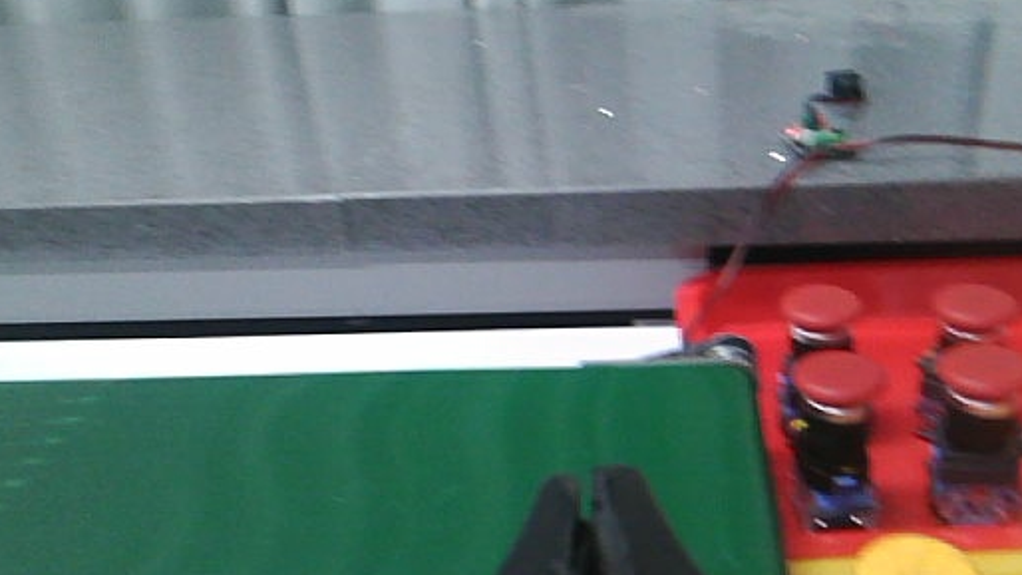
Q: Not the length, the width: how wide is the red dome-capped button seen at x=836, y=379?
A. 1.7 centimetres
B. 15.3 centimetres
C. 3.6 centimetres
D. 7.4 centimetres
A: C
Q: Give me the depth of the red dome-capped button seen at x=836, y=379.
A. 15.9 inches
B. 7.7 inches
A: A
